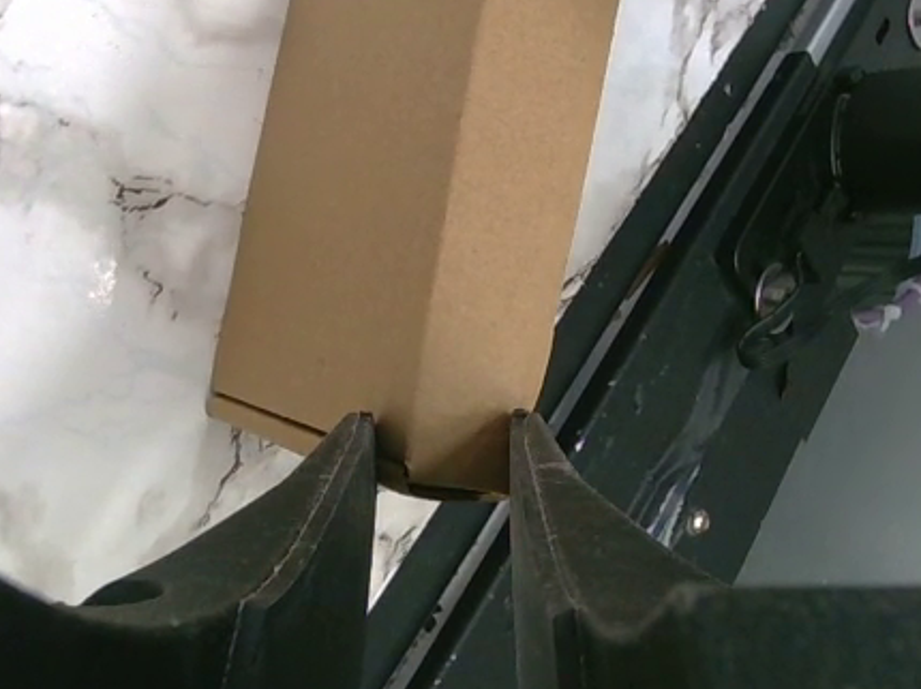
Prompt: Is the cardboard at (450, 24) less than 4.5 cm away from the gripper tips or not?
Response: Nope.

